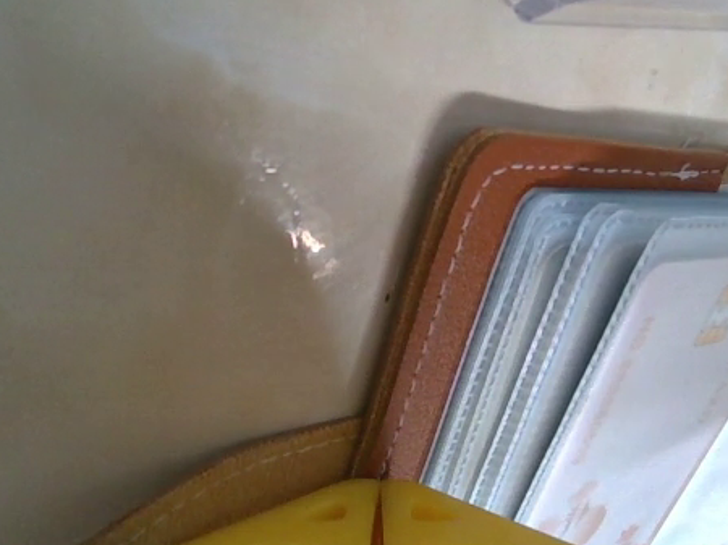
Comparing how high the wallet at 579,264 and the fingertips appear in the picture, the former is higher.
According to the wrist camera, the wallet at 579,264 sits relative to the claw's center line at 3.8 cm up.
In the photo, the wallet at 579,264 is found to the right of the gripper.
